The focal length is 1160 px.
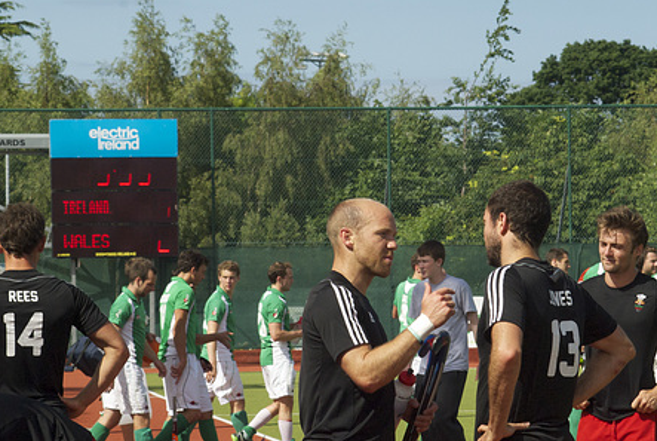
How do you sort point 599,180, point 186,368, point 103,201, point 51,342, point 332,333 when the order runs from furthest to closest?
1. point 599,180
2. point 103,201
3. point 186,368
4. point 51,342
5. point 332,333

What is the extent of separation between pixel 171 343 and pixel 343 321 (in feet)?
22.3

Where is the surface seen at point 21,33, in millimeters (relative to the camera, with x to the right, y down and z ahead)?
(-13548, -8248, 51058)

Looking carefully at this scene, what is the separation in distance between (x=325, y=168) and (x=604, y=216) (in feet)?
57.5

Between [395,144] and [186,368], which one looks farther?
[395,144]

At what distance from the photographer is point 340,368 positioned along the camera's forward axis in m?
4.42

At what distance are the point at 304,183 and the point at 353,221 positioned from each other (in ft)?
64.1

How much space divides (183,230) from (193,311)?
44.1ft

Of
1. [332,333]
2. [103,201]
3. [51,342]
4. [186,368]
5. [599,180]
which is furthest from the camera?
[599,180]

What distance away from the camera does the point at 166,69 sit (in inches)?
1593

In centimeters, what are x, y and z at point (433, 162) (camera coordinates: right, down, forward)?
(219, -120, 2400)

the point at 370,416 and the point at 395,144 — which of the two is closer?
the point at 370,416

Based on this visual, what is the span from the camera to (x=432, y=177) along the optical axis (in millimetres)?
24043

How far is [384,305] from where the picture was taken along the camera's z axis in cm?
2327

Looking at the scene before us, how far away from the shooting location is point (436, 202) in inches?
946

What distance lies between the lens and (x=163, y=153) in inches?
788

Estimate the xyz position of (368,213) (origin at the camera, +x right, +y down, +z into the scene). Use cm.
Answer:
(16, -3, 453)

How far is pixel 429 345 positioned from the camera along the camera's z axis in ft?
15.8

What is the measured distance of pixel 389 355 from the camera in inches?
164

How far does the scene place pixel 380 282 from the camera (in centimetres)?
2316

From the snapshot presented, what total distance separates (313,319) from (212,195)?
19.6 metres

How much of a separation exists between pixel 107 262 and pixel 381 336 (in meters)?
19.1

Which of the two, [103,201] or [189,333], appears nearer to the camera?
[189,333]
